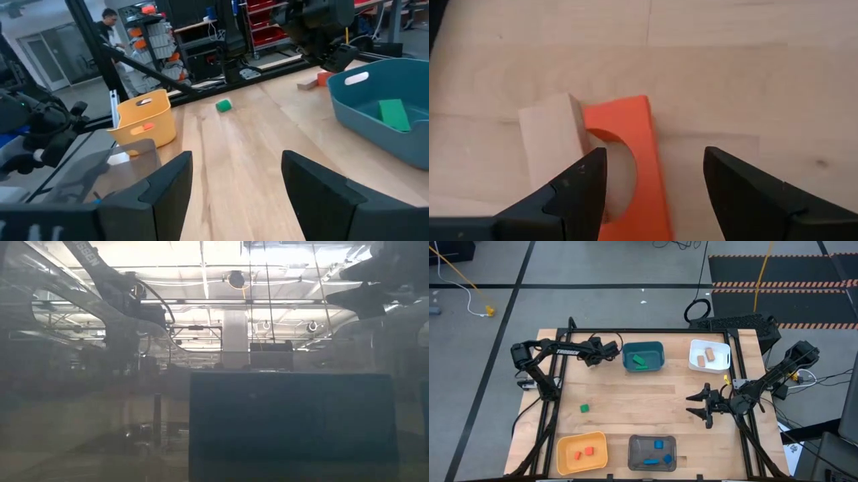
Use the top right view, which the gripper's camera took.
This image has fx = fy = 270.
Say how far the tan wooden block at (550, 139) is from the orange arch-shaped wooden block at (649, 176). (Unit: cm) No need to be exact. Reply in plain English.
My estimate is 5 centimetres.
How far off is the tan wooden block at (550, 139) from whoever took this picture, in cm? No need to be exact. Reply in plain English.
13 centimetres, roughly.
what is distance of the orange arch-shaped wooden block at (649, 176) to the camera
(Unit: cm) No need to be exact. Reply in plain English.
It's 11 centimetres away.
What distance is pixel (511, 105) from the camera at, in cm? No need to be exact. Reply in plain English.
Close to 15 centimetres.
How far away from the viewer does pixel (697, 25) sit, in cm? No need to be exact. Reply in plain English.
About 15 centimetres from the camera.
